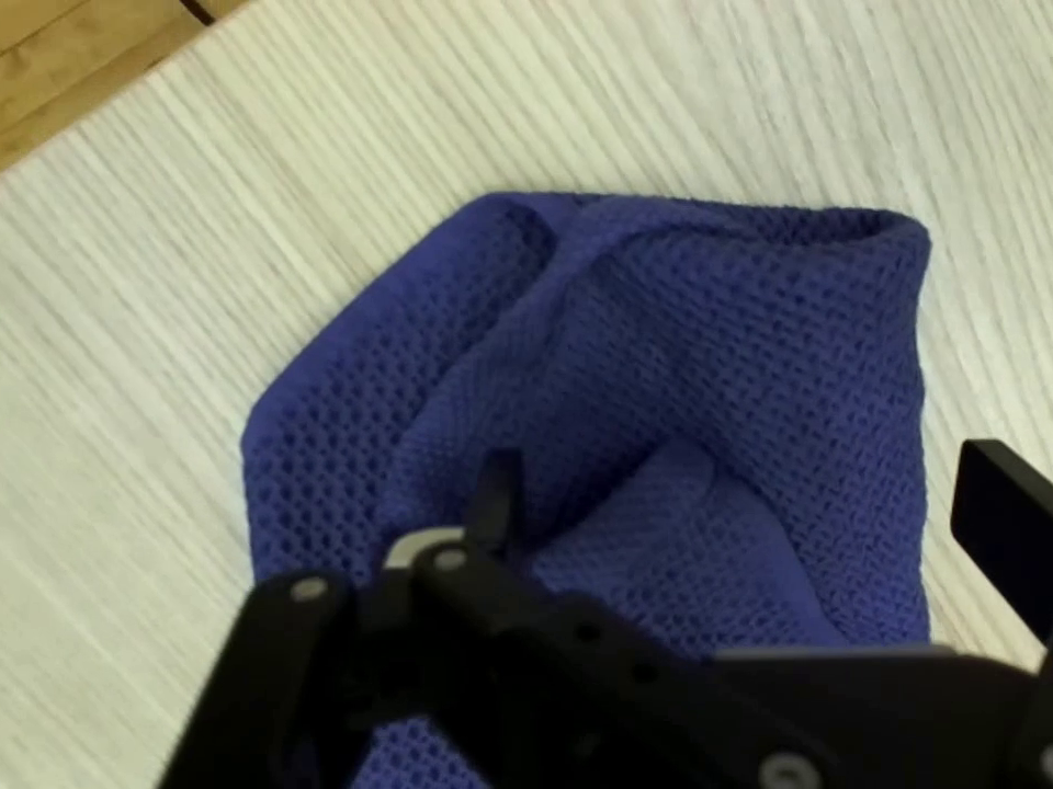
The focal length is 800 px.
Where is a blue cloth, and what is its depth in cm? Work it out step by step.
Location: (663, 341)
Endpoints: (254, 409), (919, 437)
Size in pixels = √((919 − 254)² + (437 − 409)²) = 666 px
Physical size ≈ 16.4 cm
Distance from the camera = focal length × physical size ÷ size in pixels = 800 × 16.4 ÷ 666 = 19.7 cm
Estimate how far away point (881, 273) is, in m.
0.175
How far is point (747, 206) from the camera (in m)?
0.206
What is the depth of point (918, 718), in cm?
8.3
